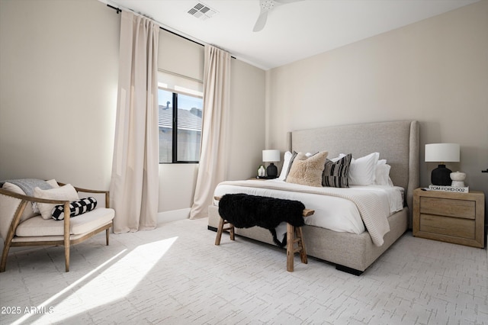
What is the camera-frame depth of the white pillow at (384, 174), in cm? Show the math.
Opposite edges: (383, 163), (383, 185)
Real span across the view ≈ 30.9 cm
Span in pixels = 185 - 163 = 22 px
Focal length ≈ 240 px
Depth = focal length · real span / span in pixels = 240 · 30.9 / 22 = 337.1 cm
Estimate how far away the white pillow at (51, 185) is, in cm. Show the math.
Opposite edges: (56, 180), (32, 211)
Real span across the view ≈ 40.6 cm
Span in pixels = √((56 - 32)² + (211 - 180)²) = 39 px
Depth = focal length · real span / span in pixels = 240 · 40.6 / 39 = 249.8 cm
